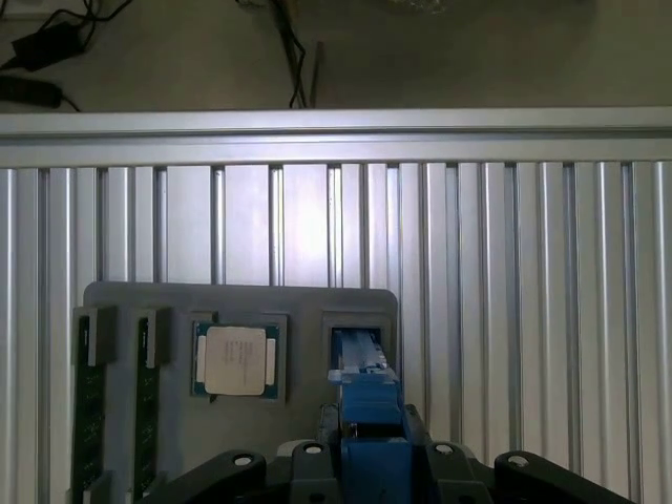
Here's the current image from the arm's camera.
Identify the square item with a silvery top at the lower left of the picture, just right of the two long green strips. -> It is a computer processor with a metal lid.
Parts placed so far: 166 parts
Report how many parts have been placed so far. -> 166 parts
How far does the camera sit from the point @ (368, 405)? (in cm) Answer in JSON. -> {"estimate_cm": 11.0}
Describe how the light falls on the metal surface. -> A bright glare reflects off the ridged metal near the upper middle, while the edges look dimmer.
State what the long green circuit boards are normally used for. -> Giving a computer working memory
